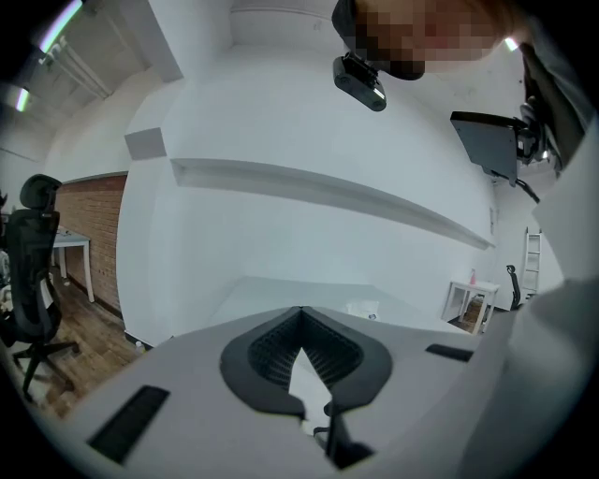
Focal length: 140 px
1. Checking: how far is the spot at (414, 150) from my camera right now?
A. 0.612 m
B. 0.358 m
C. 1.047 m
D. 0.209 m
C
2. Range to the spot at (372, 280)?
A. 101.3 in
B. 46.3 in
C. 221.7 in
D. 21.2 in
B
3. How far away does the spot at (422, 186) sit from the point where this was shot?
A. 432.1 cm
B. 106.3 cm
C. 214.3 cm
B
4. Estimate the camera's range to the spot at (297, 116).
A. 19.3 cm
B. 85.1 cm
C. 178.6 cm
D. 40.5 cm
B
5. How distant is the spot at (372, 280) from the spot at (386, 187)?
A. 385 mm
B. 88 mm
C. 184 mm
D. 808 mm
D
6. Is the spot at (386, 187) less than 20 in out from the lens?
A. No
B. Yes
A
